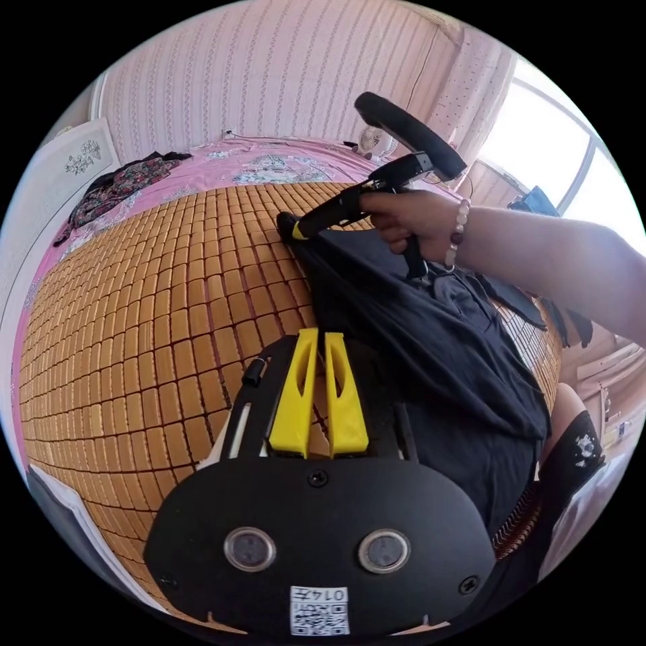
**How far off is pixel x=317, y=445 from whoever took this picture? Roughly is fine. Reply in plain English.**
Pixel x=317, y=445 lies at roughly 5 inches from the camera.

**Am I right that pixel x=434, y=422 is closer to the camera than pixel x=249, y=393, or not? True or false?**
False.

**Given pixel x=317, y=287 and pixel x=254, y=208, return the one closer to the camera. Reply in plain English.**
Of pixel x=317, y=287 and pixel x=254, y=208, the lower depth value goes to pixel x=317, y=287.

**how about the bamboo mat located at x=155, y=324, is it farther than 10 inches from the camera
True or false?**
False.

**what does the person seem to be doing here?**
handling black fabric with hand-held grippers

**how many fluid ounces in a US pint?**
A US pint is 16 US fluid ounces.

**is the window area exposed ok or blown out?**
It's blown out to nearly pure white.

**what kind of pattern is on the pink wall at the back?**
It has vertical stripes.

